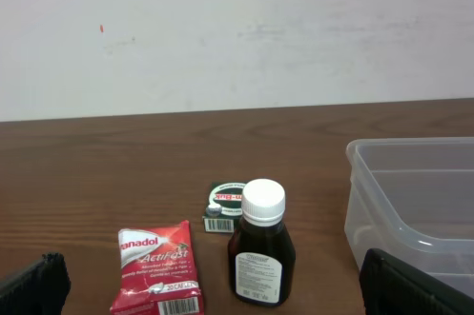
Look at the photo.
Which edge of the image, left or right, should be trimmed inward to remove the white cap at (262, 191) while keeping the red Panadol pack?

Right.

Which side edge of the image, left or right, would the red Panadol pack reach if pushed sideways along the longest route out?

Right.

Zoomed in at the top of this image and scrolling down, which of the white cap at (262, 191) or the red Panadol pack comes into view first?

The white cap.

